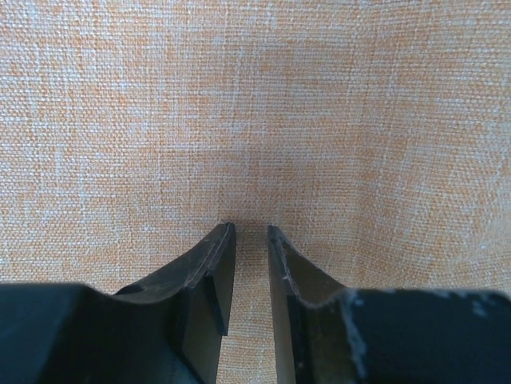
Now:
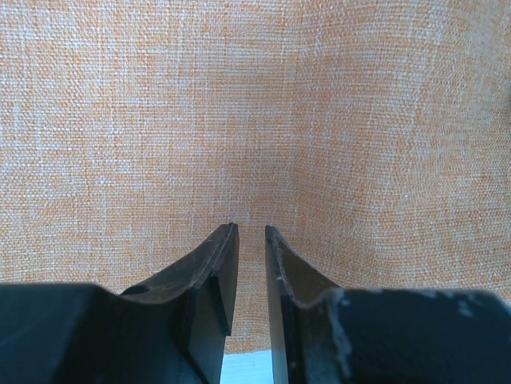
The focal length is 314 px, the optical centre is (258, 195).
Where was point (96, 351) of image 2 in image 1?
on the gripper
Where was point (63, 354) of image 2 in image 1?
on the gripper
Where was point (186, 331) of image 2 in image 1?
on the gripper
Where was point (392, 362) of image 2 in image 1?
on the gripper
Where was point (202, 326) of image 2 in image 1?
on the gripper
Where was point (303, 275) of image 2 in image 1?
on the gripper
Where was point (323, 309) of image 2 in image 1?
on the gripper
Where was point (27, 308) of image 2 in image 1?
on the gripper
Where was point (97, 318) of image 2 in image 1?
on the gripper
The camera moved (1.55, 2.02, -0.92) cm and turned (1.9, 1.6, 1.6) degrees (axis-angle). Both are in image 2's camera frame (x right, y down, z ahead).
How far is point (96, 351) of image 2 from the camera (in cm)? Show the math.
Same point in image 1: it moves with the camera, so can't triangulate
Depth by eye ≈ 3.4 cm
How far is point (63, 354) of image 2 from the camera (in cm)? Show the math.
Same point in image 1: it moves with the camera, so can't triangulate
Depth by eye ≈ 3.0 cm
